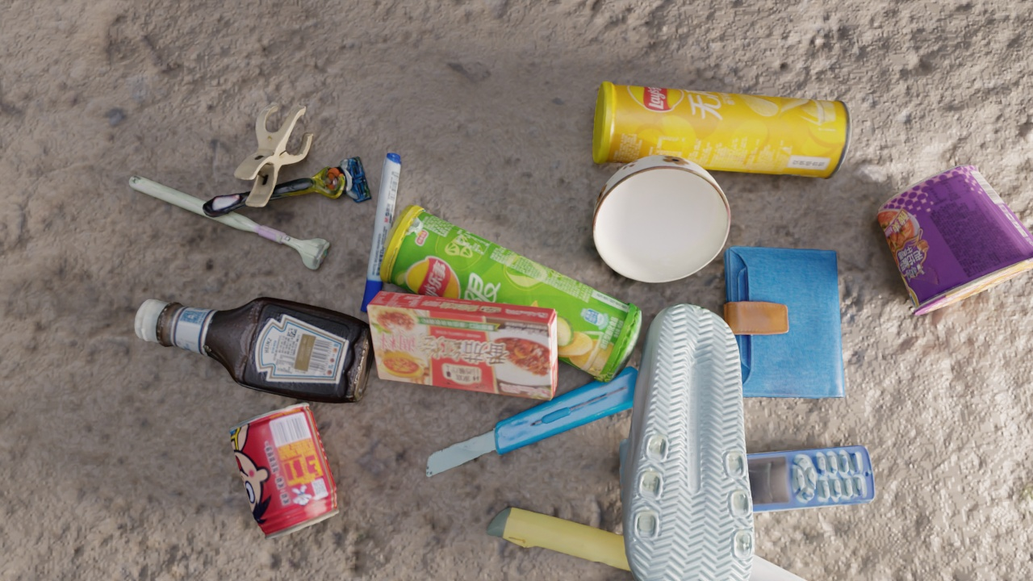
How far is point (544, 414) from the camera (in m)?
0.62
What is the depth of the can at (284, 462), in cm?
59.7
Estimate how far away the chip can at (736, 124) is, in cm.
65.4
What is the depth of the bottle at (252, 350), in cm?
62.6
